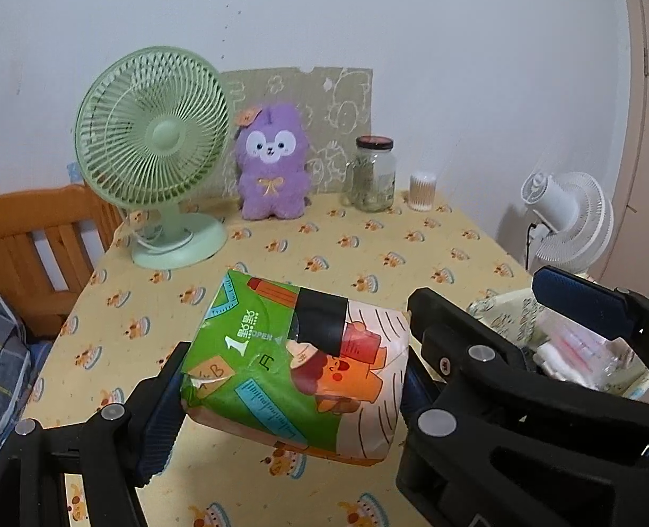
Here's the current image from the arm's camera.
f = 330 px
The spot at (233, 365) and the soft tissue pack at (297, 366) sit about 2.0 centimetres from each other.
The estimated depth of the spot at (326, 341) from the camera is 10.2 centimetres.
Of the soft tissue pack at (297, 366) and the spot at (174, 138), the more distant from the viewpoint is the spot at (174, 138).
